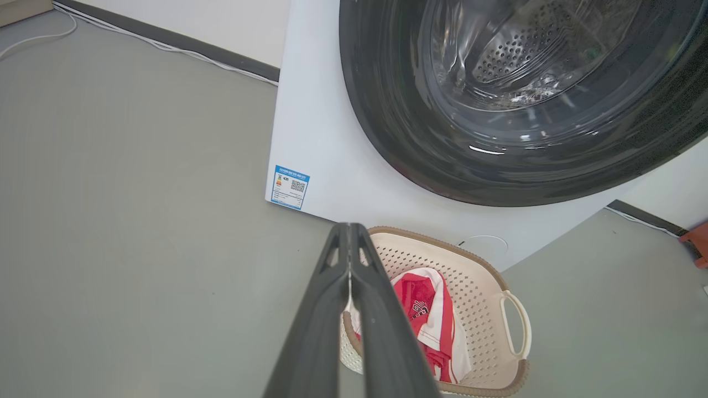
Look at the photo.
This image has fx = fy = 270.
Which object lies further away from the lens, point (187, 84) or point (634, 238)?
point (634, 238)
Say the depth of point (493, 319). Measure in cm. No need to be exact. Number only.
50
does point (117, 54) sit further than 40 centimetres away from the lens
yep
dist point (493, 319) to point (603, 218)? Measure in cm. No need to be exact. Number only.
109
